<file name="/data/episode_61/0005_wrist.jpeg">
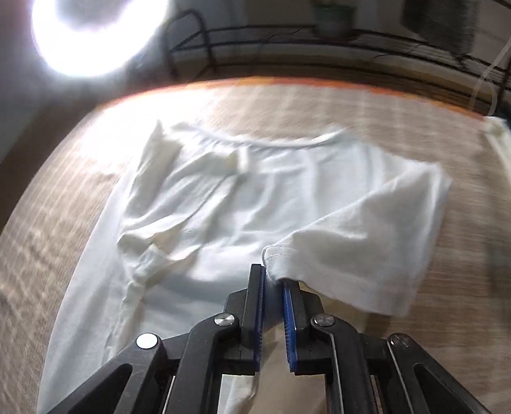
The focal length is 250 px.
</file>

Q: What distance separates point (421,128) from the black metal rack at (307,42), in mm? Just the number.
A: 661
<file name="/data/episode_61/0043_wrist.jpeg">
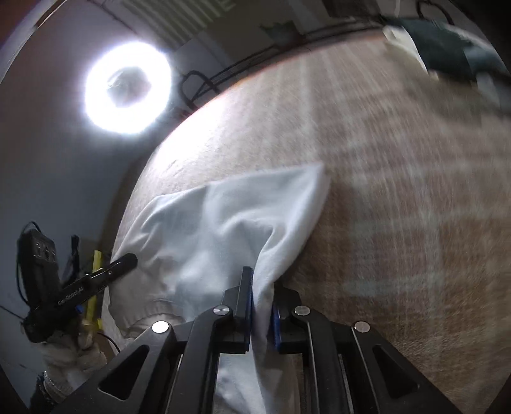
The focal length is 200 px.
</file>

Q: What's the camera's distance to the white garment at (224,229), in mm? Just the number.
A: 157
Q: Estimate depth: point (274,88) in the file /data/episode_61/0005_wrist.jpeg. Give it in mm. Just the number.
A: 331
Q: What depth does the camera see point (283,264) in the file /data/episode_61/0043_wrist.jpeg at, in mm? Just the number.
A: 107
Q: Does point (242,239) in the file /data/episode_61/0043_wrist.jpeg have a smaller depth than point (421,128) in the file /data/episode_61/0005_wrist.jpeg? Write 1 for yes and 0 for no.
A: 1
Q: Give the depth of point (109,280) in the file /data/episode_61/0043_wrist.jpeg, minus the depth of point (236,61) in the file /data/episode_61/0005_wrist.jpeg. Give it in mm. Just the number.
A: -983
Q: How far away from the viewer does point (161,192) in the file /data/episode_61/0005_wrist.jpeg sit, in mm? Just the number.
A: 246
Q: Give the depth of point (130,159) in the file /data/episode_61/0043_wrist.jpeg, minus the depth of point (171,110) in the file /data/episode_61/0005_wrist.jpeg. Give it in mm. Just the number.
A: 1803
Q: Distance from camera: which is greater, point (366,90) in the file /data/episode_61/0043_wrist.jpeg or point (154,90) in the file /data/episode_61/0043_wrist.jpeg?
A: point (154,90) in the file /data/episode_61/0043_wrist.jpeg
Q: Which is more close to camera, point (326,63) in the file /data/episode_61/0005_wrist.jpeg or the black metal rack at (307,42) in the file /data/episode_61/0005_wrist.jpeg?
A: black metal rack at (307,42) in the file /data/episode_61/0005_wrist.jpeg
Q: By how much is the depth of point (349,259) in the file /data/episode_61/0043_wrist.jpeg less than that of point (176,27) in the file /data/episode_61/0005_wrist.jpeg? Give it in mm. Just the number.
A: 685
